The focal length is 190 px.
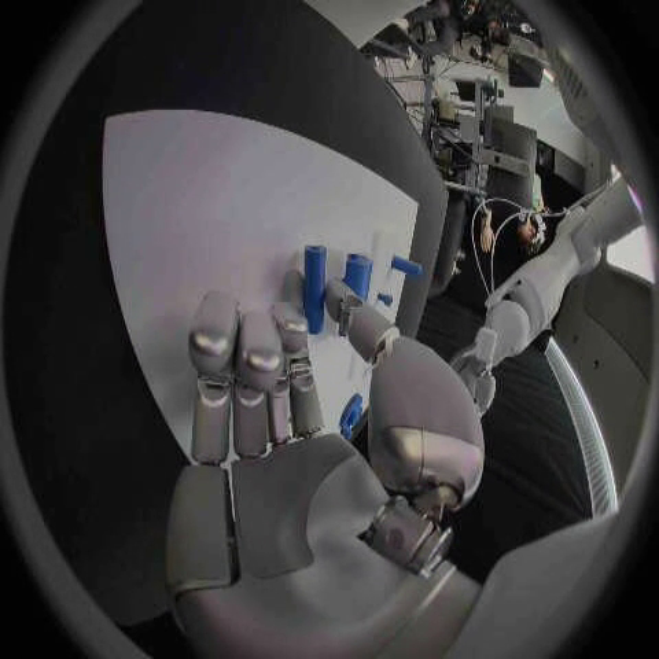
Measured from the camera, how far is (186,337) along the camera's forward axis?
0.287 ft

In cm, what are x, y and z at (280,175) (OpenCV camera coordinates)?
(-2.7, -7.6, 9.8)

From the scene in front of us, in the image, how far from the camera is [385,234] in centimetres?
21.6

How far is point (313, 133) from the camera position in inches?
4.11

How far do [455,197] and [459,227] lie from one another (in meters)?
0.199

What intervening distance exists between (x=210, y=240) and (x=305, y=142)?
3.16 inches

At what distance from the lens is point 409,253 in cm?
32.6

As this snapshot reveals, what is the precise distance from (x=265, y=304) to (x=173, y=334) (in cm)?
6.1

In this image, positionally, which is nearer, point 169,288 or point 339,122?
point 169,288

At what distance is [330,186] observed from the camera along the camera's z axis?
5.04 inches

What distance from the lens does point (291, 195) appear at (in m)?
0.108

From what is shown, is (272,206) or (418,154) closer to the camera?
(272,206)

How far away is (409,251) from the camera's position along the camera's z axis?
0.320m

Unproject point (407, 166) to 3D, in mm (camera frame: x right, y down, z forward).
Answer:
(121, -190, 216)

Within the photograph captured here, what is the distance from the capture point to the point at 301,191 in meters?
0.112

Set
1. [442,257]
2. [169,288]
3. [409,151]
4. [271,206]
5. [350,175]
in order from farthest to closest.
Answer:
[442,257] → [409,151] → [350,175] → [271,206] → [169,288]

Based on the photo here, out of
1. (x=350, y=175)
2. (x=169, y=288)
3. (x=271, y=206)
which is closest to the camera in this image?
(x=169, y=288)

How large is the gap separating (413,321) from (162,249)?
0.641m

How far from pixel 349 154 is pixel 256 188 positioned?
96 millimetres

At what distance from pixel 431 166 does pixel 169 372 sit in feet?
1.566

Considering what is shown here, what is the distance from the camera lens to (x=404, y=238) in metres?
0.274

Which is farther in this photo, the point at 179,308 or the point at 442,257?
the point at 442,257

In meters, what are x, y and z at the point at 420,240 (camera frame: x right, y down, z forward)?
(0.214, -0.156, 0.362)
